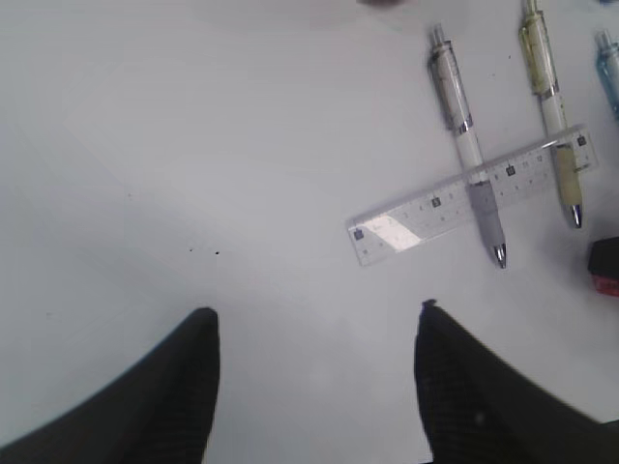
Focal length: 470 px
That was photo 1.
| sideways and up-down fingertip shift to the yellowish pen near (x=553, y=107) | 0.146m right, then 0.029m up |
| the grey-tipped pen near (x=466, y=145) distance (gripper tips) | 0.194m |
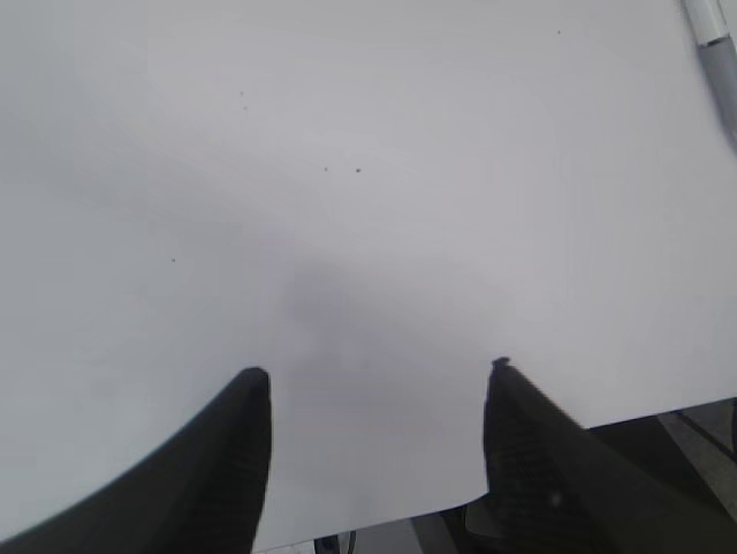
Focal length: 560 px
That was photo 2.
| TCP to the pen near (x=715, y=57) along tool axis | 0.136m |
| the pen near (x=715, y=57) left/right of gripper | right |
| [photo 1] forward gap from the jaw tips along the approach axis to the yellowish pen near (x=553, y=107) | 0.199m |
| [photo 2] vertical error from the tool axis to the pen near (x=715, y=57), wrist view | 0.066m up |
